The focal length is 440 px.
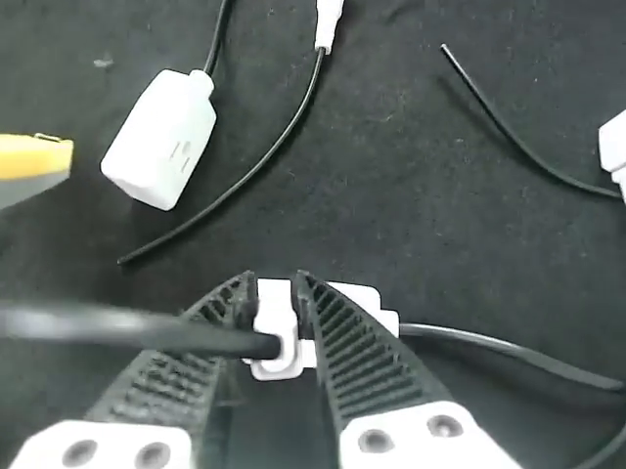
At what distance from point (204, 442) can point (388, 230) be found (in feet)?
0.39

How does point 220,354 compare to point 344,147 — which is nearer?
point 220,354

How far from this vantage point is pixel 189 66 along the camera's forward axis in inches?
7.86

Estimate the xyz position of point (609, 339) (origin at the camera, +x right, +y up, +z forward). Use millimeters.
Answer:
(112, -42, 165)

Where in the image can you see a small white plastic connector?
(279, 327)

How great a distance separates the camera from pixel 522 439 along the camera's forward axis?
0.16m

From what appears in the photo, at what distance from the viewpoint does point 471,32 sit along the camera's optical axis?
199 mm

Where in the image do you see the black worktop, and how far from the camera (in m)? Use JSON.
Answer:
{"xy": [411, 176], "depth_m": 0.183}

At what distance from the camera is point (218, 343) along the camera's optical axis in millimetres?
91

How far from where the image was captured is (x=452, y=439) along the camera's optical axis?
75 millimetres

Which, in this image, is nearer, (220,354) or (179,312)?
(220,354)

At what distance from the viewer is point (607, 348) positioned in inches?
6.46

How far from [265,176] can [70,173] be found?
83mm

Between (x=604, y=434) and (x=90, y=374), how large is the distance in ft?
0.62

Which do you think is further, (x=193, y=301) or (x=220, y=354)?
(x=193, y=301)

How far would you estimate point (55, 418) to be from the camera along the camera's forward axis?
0.17m

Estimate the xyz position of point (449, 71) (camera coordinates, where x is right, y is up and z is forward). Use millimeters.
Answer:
(62, 68, 194)

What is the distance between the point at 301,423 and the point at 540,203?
12.6 cm

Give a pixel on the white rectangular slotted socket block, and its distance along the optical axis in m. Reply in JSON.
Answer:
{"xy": [161, 137], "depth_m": 0.163}

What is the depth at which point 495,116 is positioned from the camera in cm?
18.3
